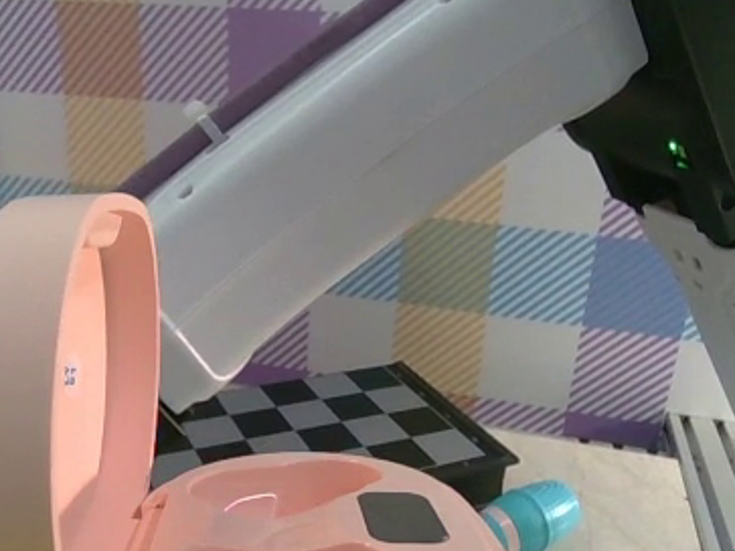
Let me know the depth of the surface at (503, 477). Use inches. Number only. 23.1
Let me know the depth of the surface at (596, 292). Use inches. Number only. 29.3
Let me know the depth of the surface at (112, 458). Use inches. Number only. 3.8
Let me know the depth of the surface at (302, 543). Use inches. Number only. 3.0
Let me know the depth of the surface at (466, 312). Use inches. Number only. 30.5
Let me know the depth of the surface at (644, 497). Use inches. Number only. 24.5
